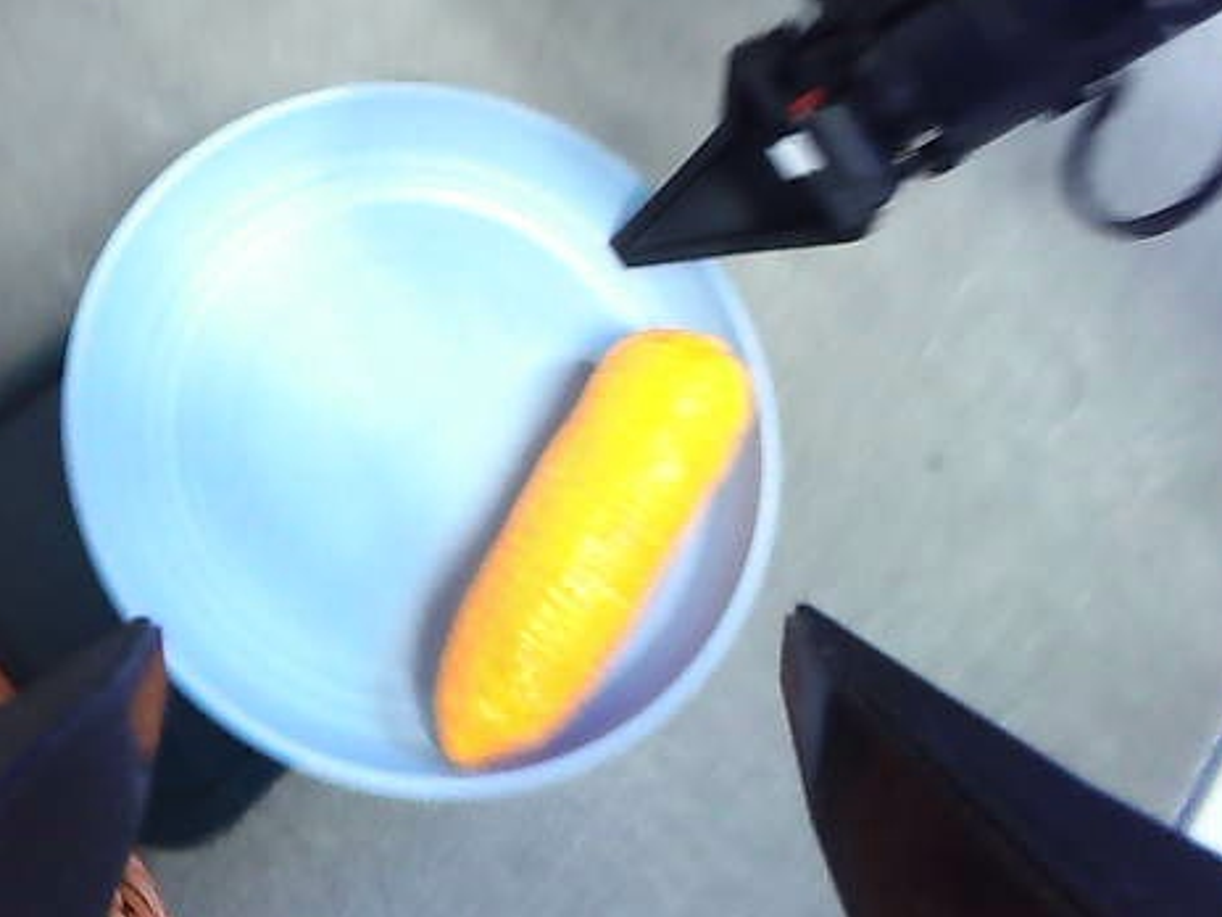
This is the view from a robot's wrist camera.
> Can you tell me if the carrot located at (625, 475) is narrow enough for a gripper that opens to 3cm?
No.
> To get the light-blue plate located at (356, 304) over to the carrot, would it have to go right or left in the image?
Right.
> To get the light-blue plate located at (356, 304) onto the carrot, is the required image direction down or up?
Down.
